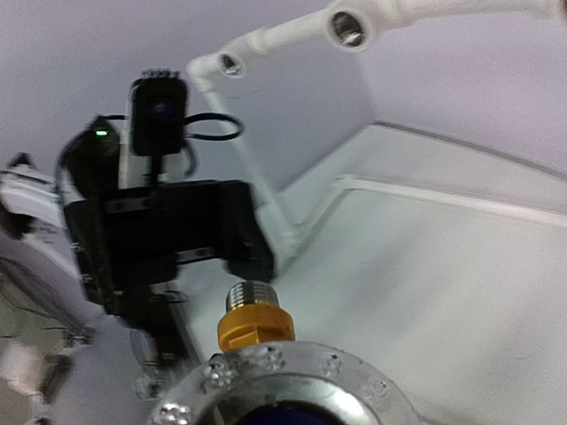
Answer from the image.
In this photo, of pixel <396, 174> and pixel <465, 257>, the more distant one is pixel <396, 174>.
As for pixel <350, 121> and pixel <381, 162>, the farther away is pixel <350, 121>.
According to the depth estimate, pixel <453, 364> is 31.4 centimetres from the camera.
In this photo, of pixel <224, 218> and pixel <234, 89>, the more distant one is pixel <234, 89>.
